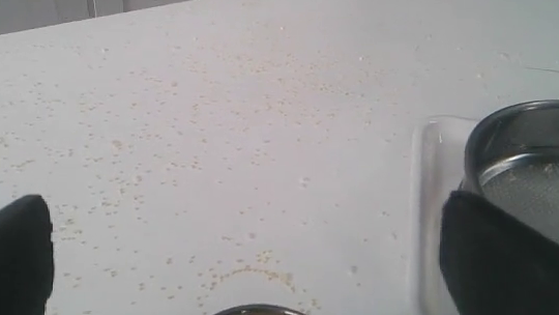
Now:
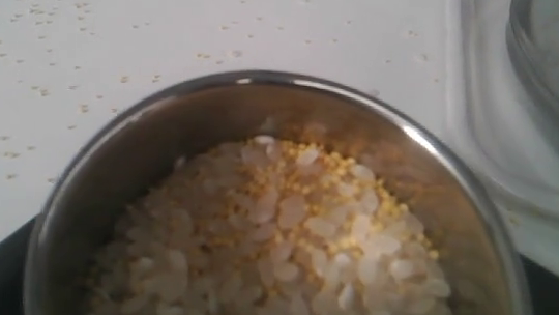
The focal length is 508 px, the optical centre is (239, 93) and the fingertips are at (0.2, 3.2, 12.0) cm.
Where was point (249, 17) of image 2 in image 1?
[261, 202]
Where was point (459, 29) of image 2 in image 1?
[418, 215]
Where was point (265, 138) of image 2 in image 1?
out of view
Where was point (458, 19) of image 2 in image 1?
[418, 205]
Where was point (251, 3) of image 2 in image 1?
[261, 190]
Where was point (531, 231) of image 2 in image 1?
out of view
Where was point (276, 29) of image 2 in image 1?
[281, 212]
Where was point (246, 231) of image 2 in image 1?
out of view
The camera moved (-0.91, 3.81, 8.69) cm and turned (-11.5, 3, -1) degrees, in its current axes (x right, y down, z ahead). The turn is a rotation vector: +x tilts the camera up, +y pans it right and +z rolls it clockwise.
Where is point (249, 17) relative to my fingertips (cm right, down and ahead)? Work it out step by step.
Match in image 1: (261, 202)
Lens distortion: small
With the camera's turn undone = (261, 202) rotated by (11.5, -3, 1) degrees = (233, 98)
Parallax in y = 98 - 17 = 81 px
Pixels from centre = 98 - 93 = 5 px
Depth = (focal length × move down - pixels from centre × move ahead) / parallax = (508 × 3.81 - 5 × 8.69) / 81 = (1935.48 - 43.45) / 81 = 1892.03 / 81 = 23.4 cm
Right of the camera = (x - centre x) × depth / focal length = (249 - 239) × 23.4 / 508 = 0.5 cm
Down from the camera = (y - centre y) × depth / focal length = (17 - 93) × 23.4 / 508 = -3.5 cm
Offset = (right, down, depth) - fingertips = (0.5, -3.5, 23.4) - (0.2, 3.2, 12.0) = (0.3, -6.7, 11.4) cm
Is that point where the fingertips would close? no
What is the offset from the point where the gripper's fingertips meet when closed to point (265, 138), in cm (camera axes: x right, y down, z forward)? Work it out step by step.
Match in image 1: out of view, so can't triangulate
Estimated depth ≈ 10.0 cm
Right of the camera = (x - centre x) × depth / focal length = (265 - 239) × 10.0 / 508 = 0.5 cm
Down from the camera = (y - centre y) × depth / focal length = (138 - 93) × 10.0 / 508 = 0.9 cm
Offset = (right, down, depth) - fingertips = (0.5, 0.9, 10.0) - (0.2, 3.2, 12.0) = (0.3, -2.3, -2.0) cm
Is that point where the fingertips would close? no
